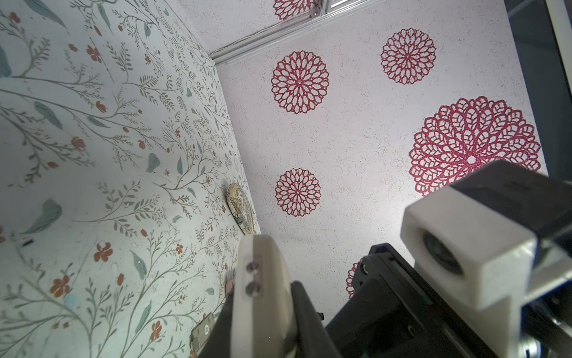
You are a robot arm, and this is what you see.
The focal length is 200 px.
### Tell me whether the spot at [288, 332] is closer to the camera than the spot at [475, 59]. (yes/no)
yes

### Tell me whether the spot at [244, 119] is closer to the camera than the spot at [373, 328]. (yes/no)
no

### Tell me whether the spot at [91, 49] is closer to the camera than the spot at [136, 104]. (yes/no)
yes

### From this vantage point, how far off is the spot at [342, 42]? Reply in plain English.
Looks like 69.7cm.

